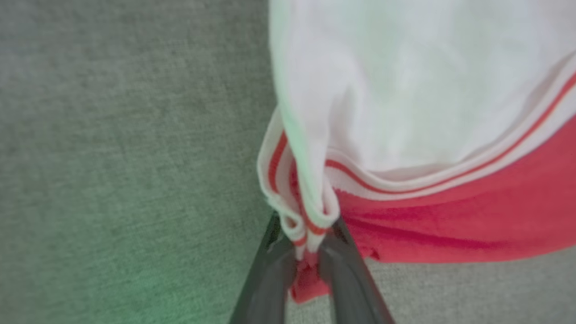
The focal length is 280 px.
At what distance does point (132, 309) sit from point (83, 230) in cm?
3.4

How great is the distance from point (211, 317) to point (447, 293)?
9.8 cm

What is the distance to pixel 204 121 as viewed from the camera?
9.7cm

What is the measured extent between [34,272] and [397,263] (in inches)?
5.32

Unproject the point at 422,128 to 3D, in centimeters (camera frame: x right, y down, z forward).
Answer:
(4.9, -1.2, 9.9)

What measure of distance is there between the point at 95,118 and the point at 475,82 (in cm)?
13.3

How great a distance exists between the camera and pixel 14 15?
0.091 metres

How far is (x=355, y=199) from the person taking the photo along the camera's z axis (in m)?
0.101

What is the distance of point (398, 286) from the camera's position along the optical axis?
0.113 meters

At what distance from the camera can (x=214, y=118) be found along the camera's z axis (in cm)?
9.7

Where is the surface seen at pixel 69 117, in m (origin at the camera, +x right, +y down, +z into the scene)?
(-0.072, -0.015, 0.096)

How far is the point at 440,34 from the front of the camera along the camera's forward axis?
0.094 metres

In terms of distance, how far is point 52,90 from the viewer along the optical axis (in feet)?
0.310

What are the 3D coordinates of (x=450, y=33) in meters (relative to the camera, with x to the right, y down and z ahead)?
(0.057, -0.045, 0.094)

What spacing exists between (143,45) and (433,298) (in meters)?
0.147

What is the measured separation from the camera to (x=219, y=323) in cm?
11.0

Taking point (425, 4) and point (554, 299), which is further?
point (554, 299)

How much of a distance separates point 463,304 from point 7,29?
20.0 centimetres

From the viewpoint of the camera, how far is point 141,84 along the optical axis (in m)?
0.095
